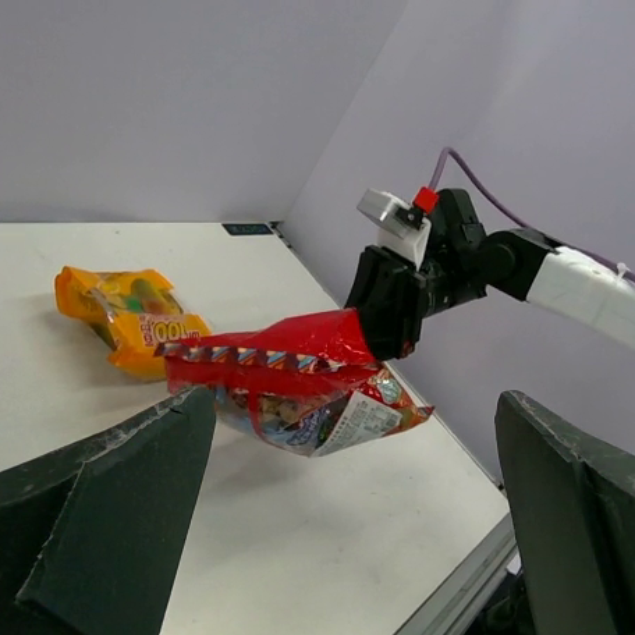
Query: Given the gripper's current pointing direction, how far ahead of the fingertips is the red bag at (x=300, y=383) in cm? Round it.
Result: 17 cm.
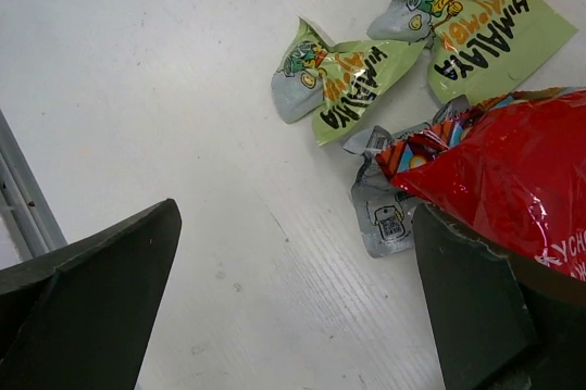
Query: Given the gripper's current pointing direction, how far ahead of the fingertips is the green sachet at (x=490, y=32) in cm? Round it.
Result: 13 cm.
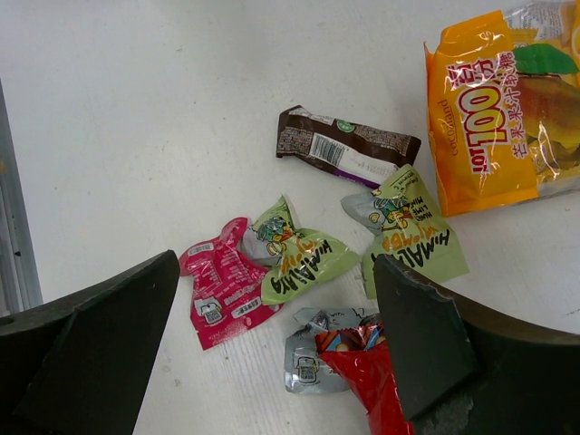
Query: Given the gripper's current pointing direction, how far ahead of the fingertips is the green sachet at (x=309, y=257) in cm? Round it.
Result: 8 cm.
